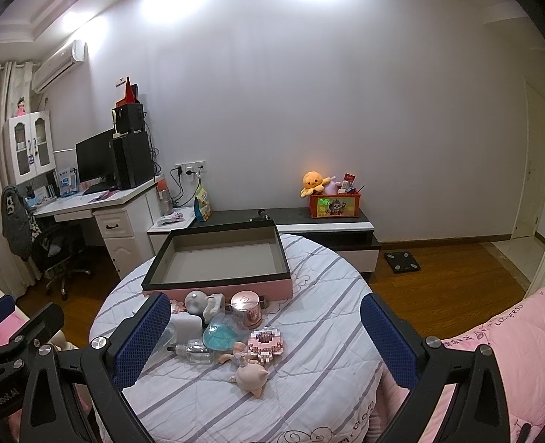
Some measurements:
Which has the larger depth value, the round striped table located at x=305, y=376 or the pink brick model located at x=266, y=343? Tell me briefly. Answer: Farther: the pink brick model
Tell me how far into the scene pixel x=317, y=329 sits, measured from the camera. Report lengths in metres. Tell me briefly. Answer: Depth: 0.3 m.
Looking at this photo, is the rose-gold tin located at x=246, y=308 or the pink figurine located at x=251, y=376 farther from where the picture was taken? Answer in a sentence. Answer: The rose-gold tin is further away.
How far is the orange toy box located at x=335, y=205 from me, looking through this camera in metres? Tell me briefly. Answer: Roughly 1.4 m from the viewpoint.
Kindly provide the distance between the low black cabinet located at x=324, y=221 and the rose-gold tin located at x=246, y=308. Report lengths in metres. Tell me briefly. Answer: Estimated: 1.1 m.
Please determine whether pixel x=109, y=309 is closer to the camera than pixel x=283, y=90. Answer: yep
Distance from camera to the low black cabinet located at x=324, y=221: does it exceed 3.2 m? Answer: nope
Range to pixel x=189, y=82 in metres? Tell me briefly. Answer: Close to 1.3 m.
